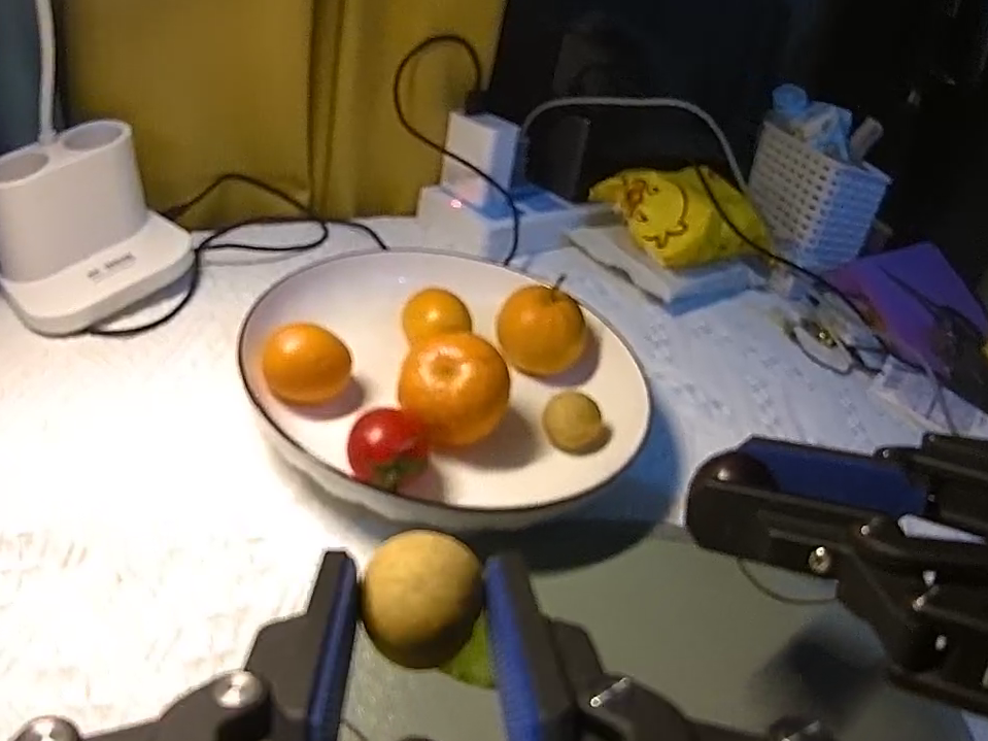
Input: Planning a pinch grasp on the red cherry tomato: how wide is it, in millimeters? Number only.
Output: 28
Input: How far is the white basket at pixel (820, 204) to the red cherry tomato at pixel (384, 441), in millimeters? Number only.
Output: 430
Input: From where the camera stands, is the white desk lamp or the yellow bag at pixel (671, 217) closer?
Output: white desk lamp
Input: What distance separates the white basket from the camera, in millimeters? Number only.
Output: 414
